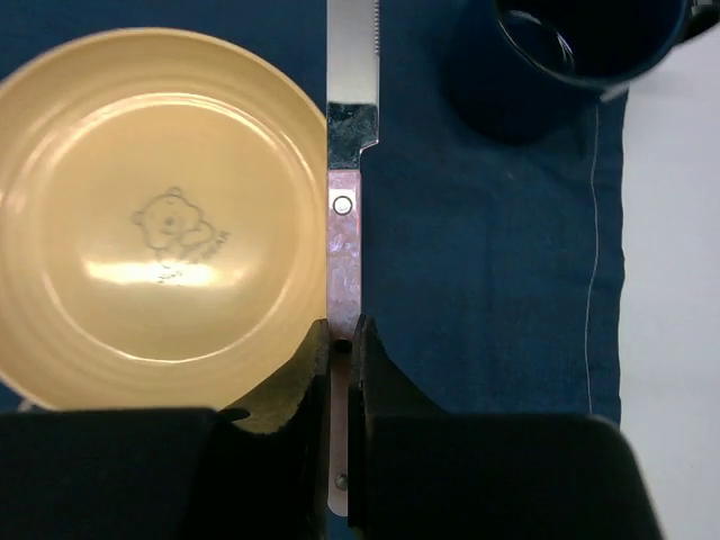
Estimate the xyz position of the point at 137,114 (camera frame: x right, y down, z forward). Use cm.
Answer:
(-12.3, -8.7, 24.1)

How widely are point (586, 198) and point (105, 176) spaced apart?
27.6 cm

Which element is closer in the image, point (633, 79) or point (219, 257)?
point (633, 79)

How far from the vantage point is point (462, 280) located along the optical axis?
25.5cm

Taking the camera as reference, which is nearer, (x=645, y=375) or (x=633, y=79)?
(x=633, y=79)

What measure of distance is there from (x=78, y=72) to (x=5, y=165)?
0.061m

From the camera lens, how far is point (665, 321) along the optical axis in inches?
10.51

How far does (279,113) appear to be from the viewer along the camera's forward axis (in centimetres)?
24.1

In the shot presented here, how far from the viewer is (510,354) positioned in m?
0.254

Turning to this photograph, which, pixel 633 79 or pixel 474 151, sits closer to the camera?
pixel 633 79

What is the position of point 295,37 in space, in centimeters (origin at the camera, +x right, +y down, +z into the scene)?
(-3.9, -13.7, 25.6)

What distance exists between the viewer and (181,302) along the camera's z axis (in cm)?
23.8

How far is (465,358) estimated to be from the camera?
0.251 m

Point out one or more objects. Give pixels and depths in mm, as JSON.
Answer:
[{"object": "plate", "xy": [158, 214], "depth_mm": 240}, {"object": "knife", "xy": [344, 214], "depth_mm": 137}, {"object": "mug", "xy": [574, 56], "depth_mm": 263}]

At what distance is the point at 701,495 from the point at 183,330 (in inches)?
12.36

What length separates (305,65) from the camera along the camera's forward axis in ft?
0.838

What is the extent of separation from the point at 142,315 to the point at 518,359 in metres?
0.209

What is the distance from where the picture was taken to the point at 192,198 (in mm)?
243
